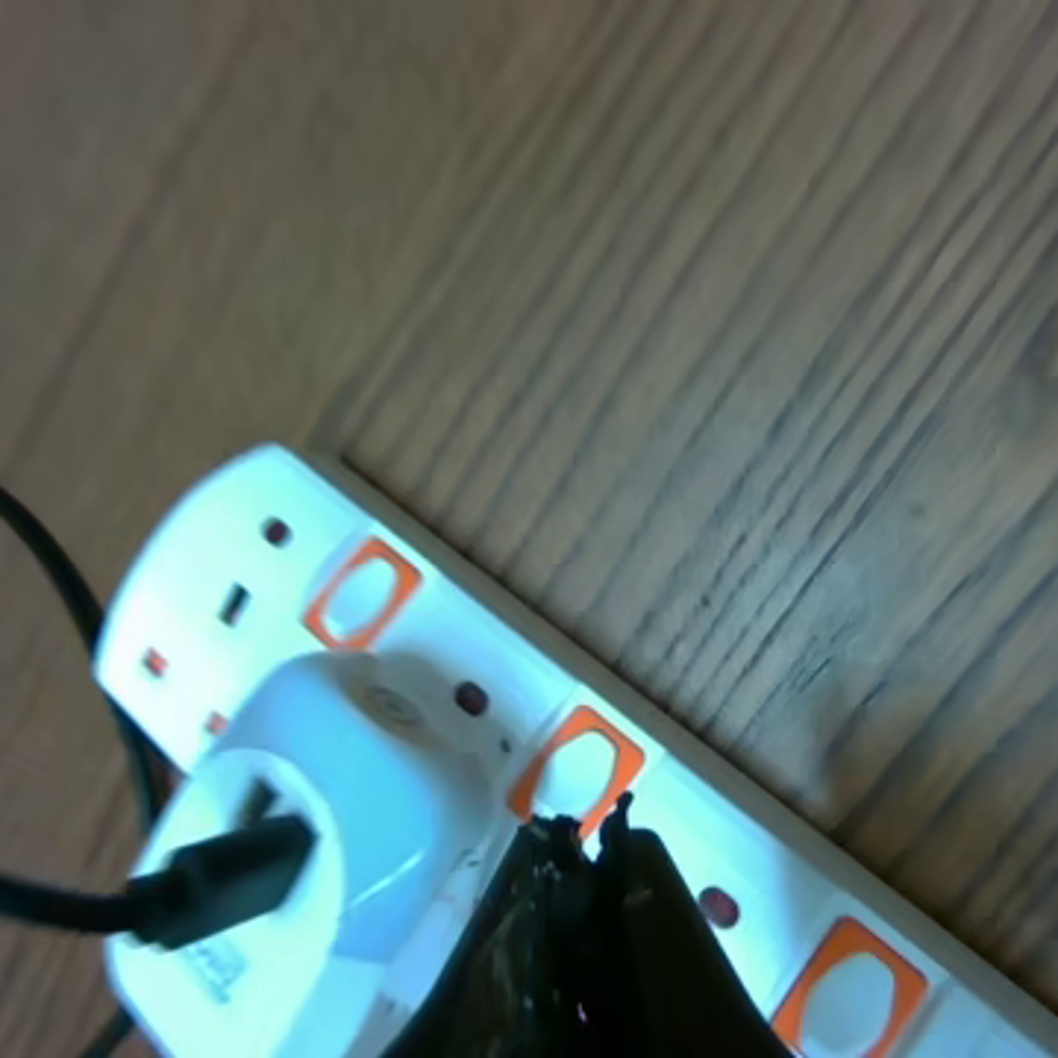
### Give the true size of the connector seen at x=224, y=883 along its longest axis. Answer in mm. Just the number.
23

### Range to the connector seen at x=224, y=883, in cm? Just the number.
12.7

